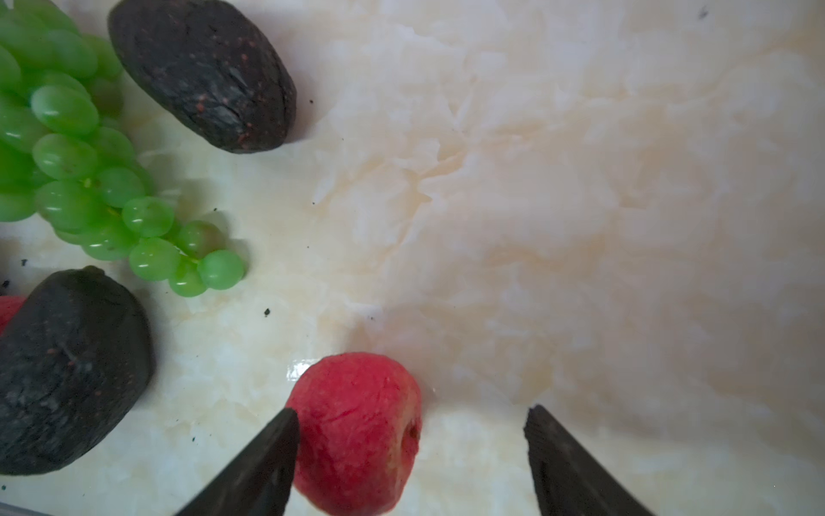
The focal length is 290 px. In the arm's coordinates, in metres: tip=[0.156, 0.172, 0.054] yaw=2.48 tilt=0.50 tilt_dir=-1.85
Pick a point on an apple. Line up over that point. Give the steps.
Apple: at (353, 400)
Where the gripper would land: (414, 399)
Error right in the picture ≈ -0.018 m
Error up in the picture ≈ 0.005 m
Picture right, in the arm's axes = (cos(yaw), sin(yaw)) = (cos(2.48), sin(2.48)) = (-0.789, 0.614)
Picture up, in the arm's axes = (-sin(yaw), cos(yaw)) = (-0.614, -0.789)
Move = error right × picture right + error up × picture up = -0.018 × (-0.789, 0.614) + 0.005 × (-0.614, -0.789) = (0.011, -0.015) m
Goal = tip + move = (0.156, 0.172) + (0.011, -0.015) = (0.167, 0.157) m
Length of the move = √(0.011² + (-0.015)²) = 0.019 m
Already lined up (within 0.02 m)? 0.019 < 0.02, so yes
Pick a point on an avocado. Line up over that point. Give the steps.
Avocado: at (75, 341)
Where the gripper would land: (414, 399)
Error right in the picture ≈ -0.153 m
Error up in the picture ≈ 0.015 m
Picture right, in the arm's axes = (cos(yaw), sin(yaw)) = (cos(2.48), sin(2.48)) = (-0.789, 0.614)
Picture up, in the arm's axes = (-sin(yaw), cos(yaw)) = (-0.614, -0.789)
Move = error right × picture right + error up × picture up = -0.153 × (-0.789, 0.614) + 0.015 × (-0.614, -0.789) = (0.112, -0.106) m
Goal = tip + move = (0.156, 0.172) + (0.112, -0.106) = (0.268, 0.066) m
Length of the move = √(0.112² + (-0.106)²) = 0.154 m
Already lined up (within 0.02 m)? 0.154 ≥ 0.02, so no
